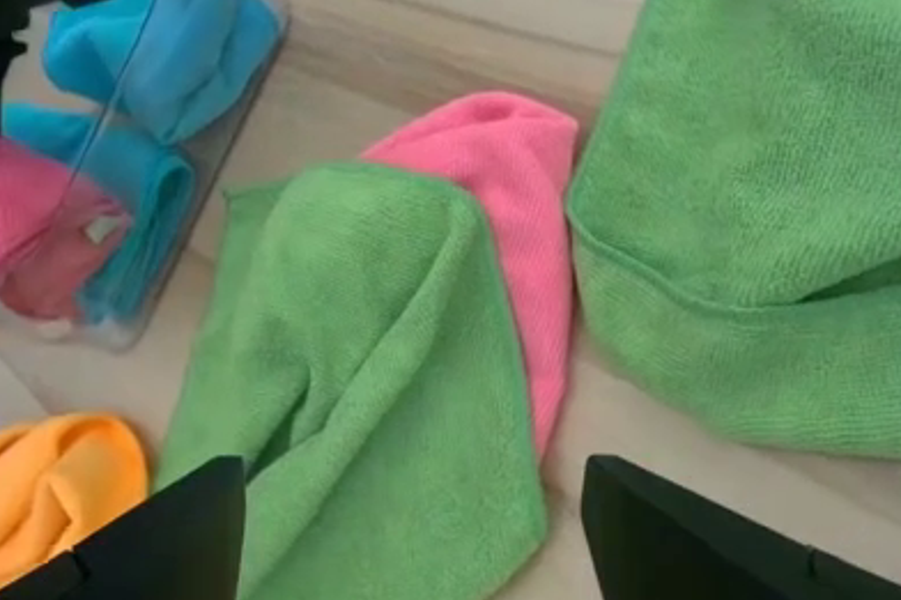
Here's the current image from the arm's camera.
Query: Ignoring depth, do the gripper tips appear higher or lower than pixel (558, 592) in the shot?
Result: In the shot, the gripper tips appear higher than pixel (558, 592).
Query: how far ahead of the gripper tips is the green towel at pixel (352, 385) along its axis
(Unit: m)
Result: Around 0.189 metres to go.
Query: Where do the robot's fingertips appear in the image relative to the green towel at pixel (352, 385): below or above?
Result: The robot's fingertips appear below the green towel at pixel (352, 385) in the image.
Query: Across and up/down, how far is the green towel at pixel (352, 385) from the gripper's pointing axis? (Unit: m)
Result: The gripper should go 0.011 metres left and 0.064 metres down.
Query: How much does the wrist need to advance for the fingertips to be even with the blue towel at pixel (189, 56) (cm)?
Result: About 30.6 centimetres.
